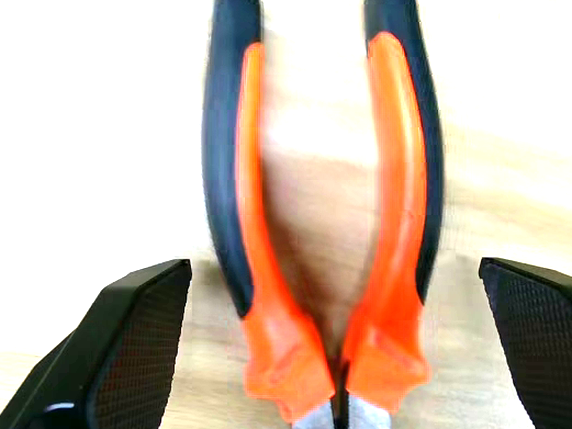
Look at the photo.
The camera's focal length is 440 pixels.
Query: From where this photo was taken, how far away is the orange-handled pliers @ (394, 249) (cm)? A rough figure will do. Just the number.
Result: 10
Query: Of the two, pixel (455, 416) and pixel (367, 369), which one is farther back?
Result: pixel (455, 416)
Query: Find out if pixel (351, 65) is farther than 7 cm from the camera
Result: Yep.
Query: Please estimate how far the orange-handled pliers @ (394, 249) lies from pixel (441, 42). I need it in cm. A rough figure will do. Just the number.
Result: 7
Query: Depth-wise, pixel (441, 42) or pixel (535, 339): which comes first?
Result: pixel (535, 339)
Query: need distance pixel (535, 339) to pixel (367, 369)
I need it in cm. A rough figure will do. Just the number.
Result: 4
